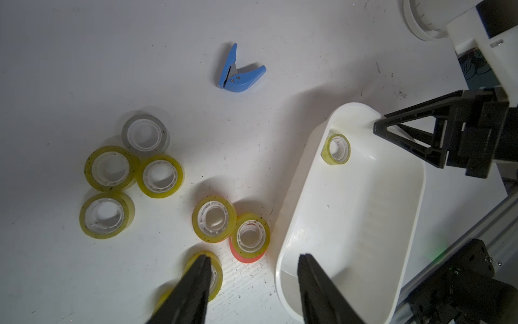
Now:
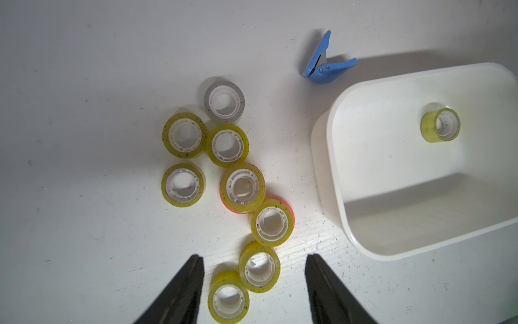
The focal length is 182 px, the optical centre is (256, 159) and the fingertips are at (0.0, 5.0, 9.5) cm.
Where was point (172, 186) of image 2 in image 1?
[94, 218]
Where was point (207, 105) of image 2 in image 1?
[127, 142]
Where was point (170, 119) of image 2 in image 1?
[95, 152]
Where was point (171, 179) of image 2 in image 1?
[93, 211]
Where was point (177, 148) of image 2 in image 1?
[101, 181]
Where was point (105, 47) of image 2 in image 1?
out of view
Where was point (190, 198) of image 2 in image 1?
[116, 227]
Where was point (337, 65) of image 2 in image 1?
[248, 74]
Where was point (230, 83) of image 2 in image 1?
[148, 115]
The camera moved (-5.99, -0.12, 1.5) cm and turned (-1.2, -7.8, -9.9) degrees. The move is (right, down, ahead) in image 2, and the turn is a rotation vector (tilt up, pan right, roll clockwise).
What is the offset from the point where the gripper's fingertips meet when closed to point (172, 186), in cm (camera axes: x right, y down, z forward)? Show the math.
Match in image 1: (94, 218)
Lens distortion: small
Corrected for the turn = (94, 218) rotated by (1.2, 7.8, 9.9) degrees = (128, 184)
Parallax in x = 128 - 172 = -44 px
Pixels from centre = 128 - 256 = -128 px
Depth = (focal length * move right - pixels from centre * move ahead) / parallax = (182 * (-5.99) - (-128) * 1.5) / (-44) = (-1090.18 - (-192)) / (-44) = -898.18 / (-44) = 20.4 cm
Right of the camera ~ -9.5 cm
Down from the camera ~ 2.9 cm
Offset = (right, down, depth) - fingertips = (-9.5, 2.9, 20.4) - (0.0, 5.0, 9.5) = (-9.5, -2.1, 10.9) cm
Between the fingers? no
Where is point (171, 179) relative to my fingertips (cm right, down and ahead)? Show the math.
Match in image 1: (93, 211)
Lens distortion: small
Corrected for the turn = (93, 211) rotated by (1.2, 7.8, 9.9) degrees = (128, 178)
Parallax in x = 128 - 171 = -43 px
Pixels from centre = 128 - 256 = -128 px
Depth = (focal length * move right - pixels from centre * move ahead) / parallax = (182 * (-5.99) - (-128) * 1.5) / (-43) = (-1090.18 - (-192)) / (-43) = -898.18 / (-43) = 20.9 cm
Right of the camera = (x - centre x) * depth / focal length = (171 - 256) * 20.9 / 182 = -9.8 cm
Down from the camera = (y - centre y) * depth / focal length = (179 - 159) * 20.9 / 182 = 2.3 cm
Offset = (right, down, depth) - fingertips = (-9.8, 2.3, 20.9) - (0.0, 5.0, 9.5) = (-9.8, -2.7, 11.4) cm
Between the fingers? no
